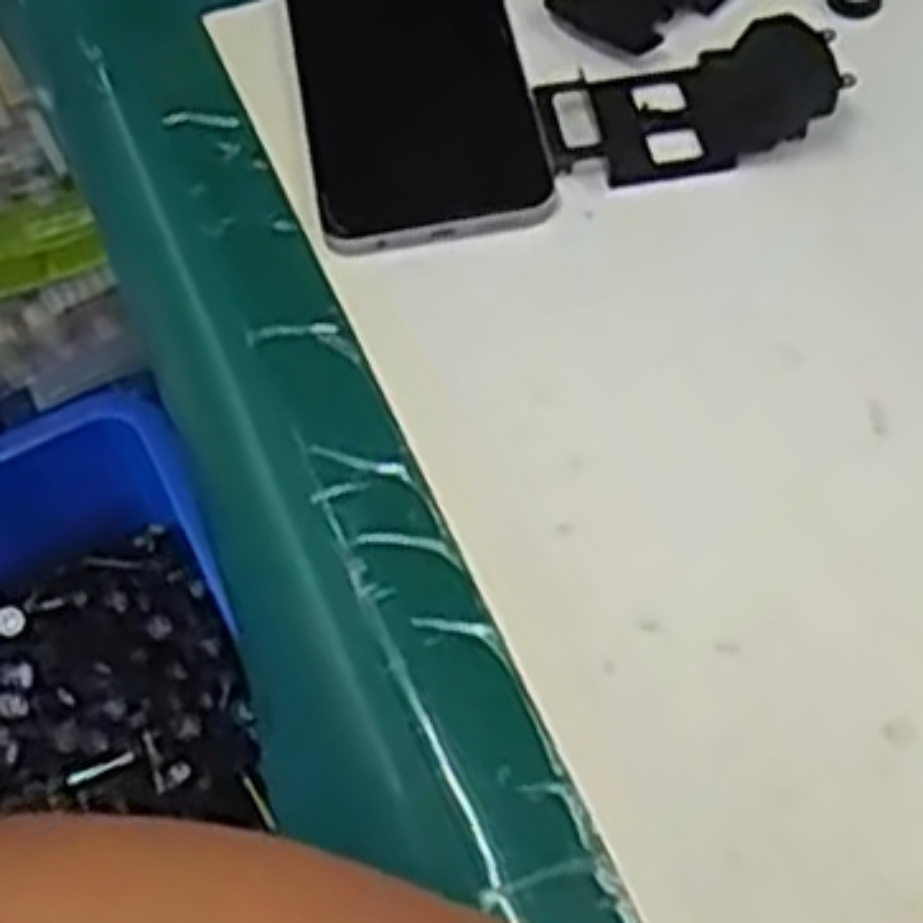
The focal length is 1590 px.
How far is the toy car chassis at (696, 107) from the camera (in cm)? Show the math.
Edges: (551, 154), (840, 66)
True span ≈ 9.8 cm
Span in pixels = √((840 - 551)² + (154 - 66)²) = 302 px
Depth = focal length × true span / span in pixels = 1590 × 9.8 / 302 = 51.6 cm
